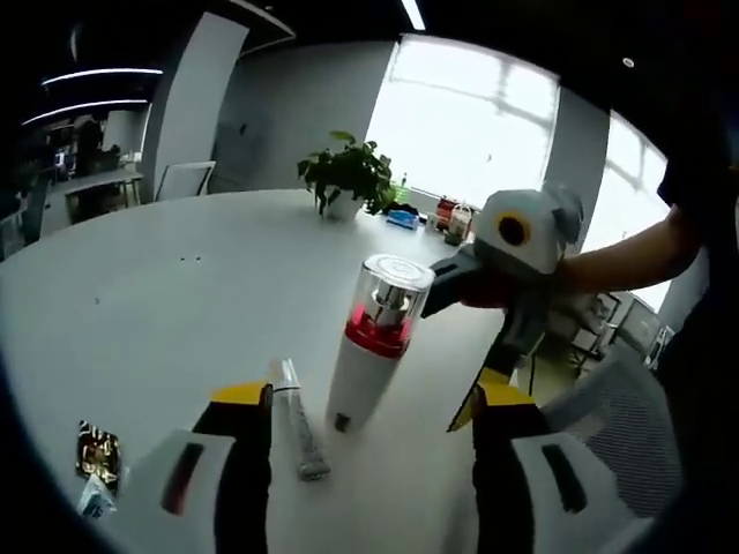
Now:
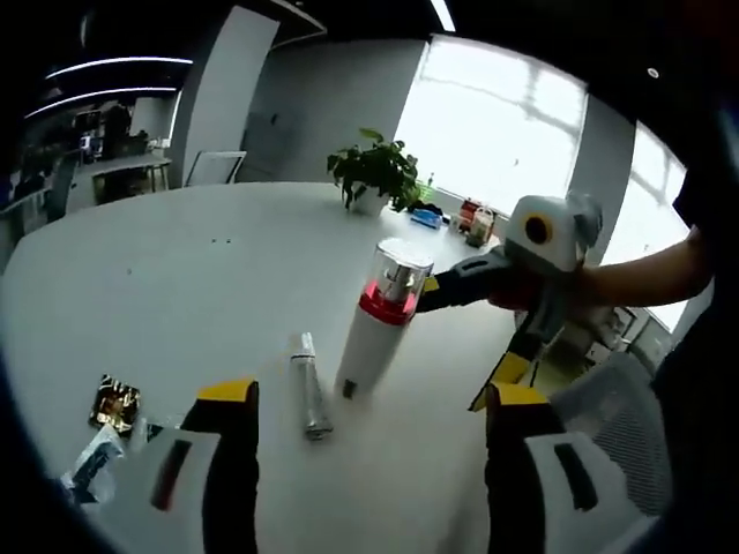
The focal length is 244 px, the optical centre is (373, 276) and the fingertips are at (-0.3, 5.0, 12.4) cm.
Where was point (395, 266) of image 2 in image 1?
[385, 286]
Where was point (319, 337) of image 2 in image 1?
[302, 361]
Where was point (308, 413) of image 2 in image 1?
[301, 456]
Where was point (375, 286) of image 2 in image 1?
[363, 311]
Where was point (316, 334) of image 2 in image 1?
[299, 358]
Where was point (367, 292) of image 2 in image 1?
[354, 318]
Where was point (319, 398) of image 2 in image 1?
[309, 436]
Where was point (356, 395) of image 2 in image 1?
[349, 429]
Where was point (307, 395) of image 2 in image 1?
[295, 433]
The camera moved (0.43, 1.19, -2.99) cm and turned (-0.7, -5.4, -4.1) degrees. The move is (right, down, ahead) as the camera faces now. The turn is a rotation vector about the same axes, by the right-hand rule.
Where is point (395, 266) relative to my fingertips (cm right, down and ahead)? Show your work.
Same point in image 1: (385, 286)
Lens distortion: small
Without the rotation = (385, 286) rotated by (0.7, 5.4, 4.1) degrees = (408, 285)
Disparity in y = 285 - 266 = 19 px
Pixels from centre = 285 - 276 = 9 px
Depth = (focal length · move down - pixels from centre · move ahead) / disparity = (244 · 1.19 - 9 · (-2.99)) / 19 = (290.36 - (-26.91)) / 19 = 317.27 / 19 = 16.7 cm
Right of the camera = (x - centre x) · depth / focal length = (395 - 373) · 16.7 / 244 = 1.5 cm
Down from the camera = (y - centre y) · depth / focal length = (266 - 276) · 16.7 / 244 = -0.7 cm
From the fingertips = (right, down, depth) - fingertips = (1.5, -0.7, 16.7) - (-0.3, 5.0, 12.4) = (1.8, -5.7, 4.3) cm
If I closed now, would that point be between the fingertips? no
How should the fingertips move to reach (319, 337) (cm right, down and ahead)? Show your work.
Same point in image 1: (302, 361)
Lens distortion: too large to triangulate
Depth by eye ≈ 30.0 cm
Right of the camera ≈ -7.0 cm
Down from the camera ≈ 7.8 cm
From the fingertips = (right, down, depth) - fingertips = (-7.0, 7.8, 30.0) - (-0.3, 5.0, 12.4) = (-6.7, 2.8, 17.6) cm
If I closed now, would that point be between the fingertips? no
